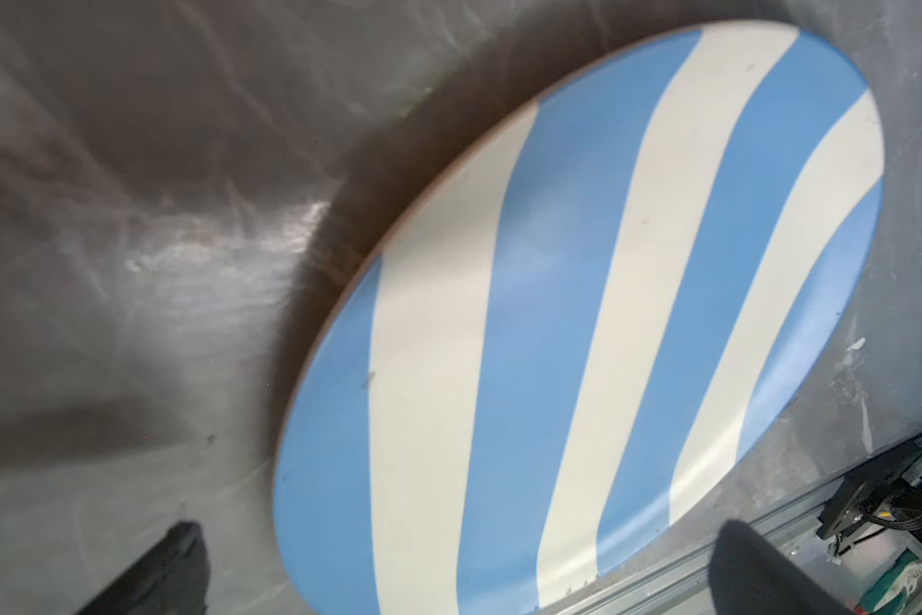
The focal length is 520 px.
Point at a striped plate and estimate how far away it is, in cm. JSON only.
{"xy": [582, 325], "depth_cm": 13.9}
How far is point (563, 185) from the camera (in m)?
0.11
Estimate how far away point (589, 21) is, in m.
0.10
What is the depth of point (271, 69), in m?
0.08
